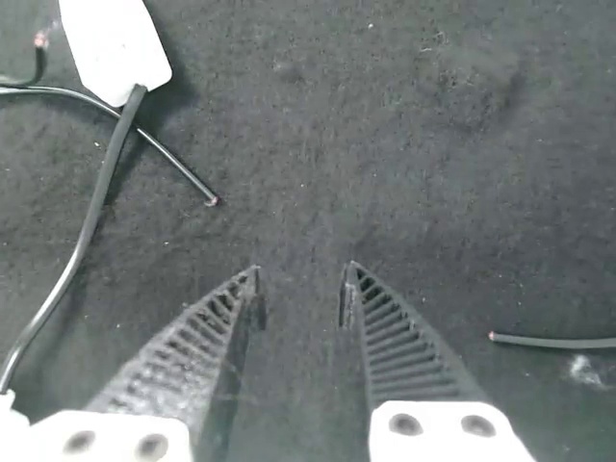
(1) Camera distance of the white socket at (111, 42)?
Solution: Depth: 6.5 in.
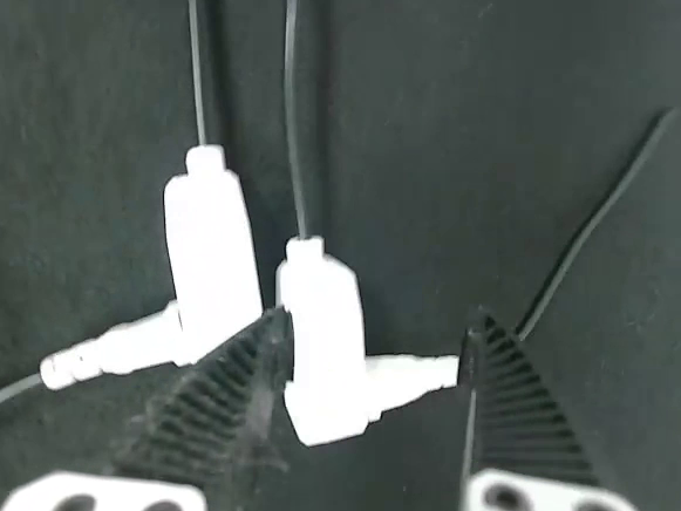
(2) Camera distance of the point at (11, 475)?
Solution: Depth: 6.1 in.
